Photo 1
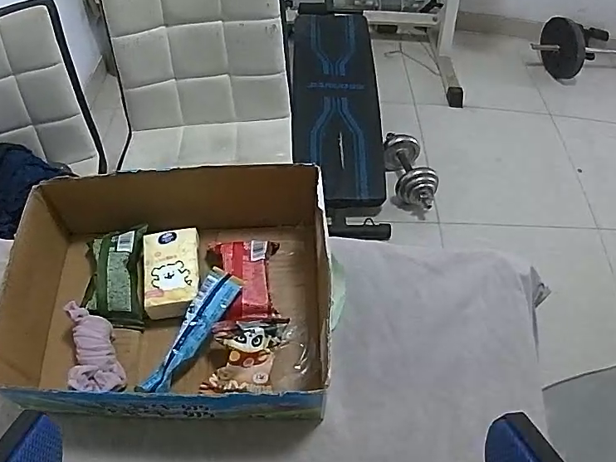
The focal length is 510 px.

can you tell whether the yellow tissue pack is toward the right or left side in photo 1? Left.
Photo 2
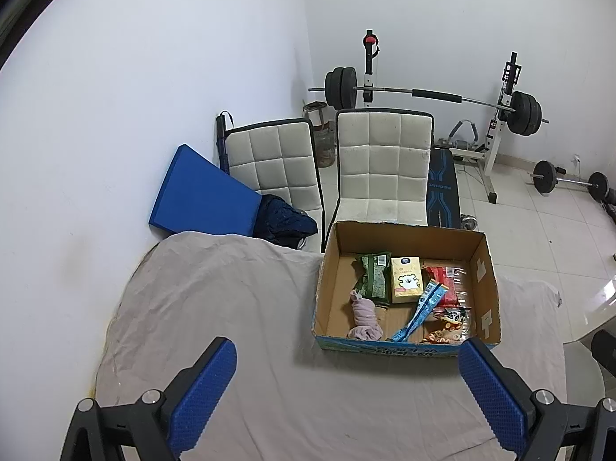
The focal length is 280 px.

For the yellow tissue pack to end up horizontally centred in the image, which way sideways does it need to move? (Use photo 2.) Left.
